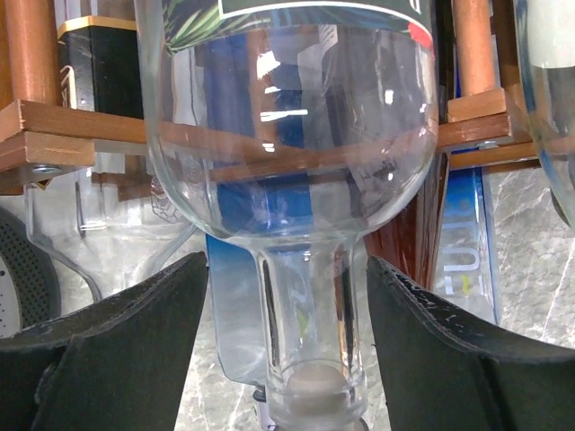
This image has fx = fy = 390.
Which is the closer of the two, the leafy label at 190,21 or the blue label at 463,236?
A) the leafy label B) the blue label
A)
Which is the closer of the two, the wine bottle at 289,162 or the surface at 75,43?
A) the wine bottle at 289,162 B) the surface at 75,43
A)
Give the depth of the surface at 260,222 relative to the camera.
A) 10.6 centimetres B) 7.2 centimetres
A)
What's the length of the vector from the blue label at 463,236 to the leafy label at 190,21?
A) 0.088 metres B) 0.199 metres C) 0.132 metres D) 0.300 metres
D)
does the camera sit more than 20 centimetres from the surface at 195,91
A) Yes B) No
B)
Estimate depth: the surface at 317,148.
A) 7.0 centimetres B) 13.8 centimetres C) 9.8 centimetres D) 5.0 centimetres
C)
